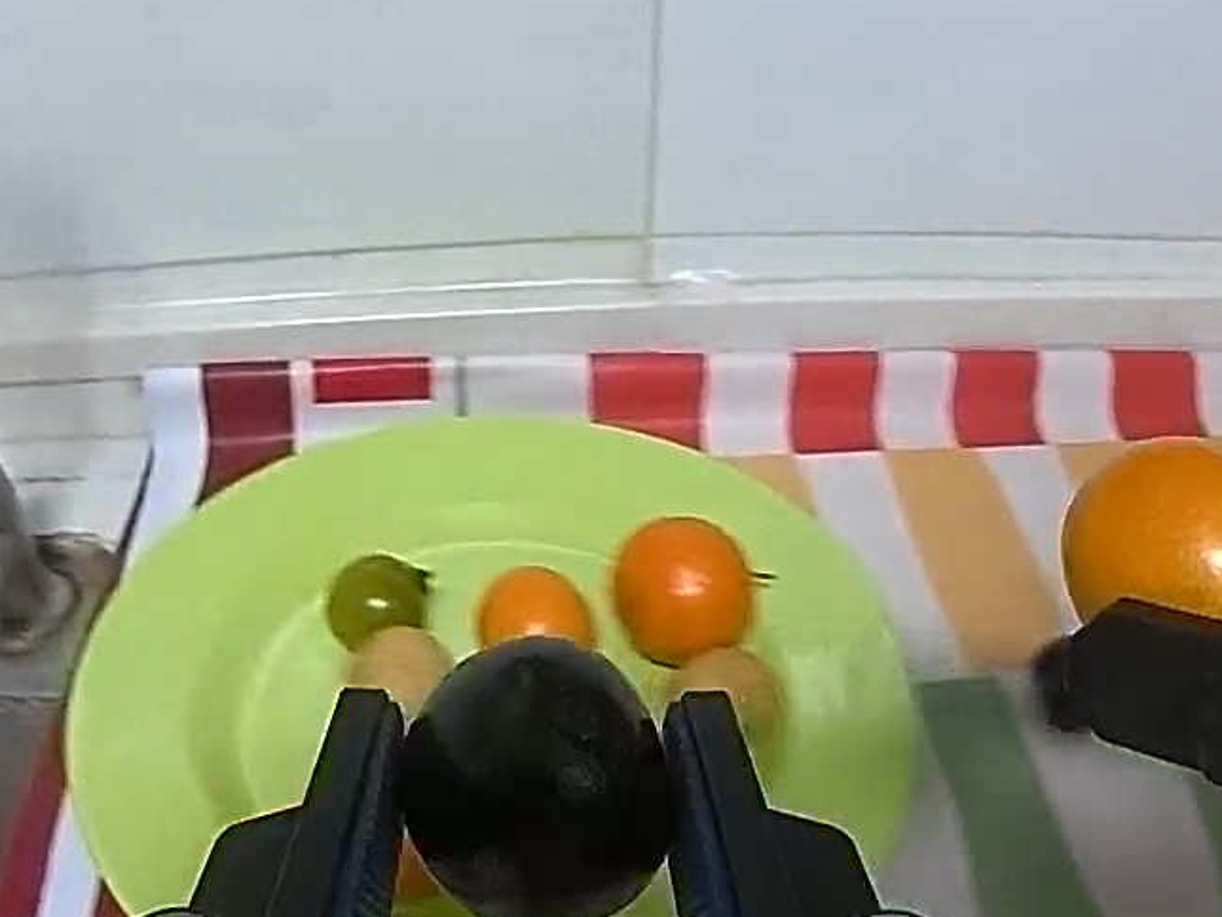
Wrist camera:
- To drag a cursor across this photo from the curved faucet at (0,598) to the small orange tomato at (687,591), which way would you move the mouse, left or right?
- right
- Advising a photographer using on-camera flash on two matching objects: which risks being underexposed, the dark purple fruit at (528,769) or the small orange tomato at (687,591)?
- the small orange tomato
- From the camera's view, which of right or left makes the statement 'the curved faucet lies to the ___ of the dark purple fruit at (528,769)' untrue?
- right
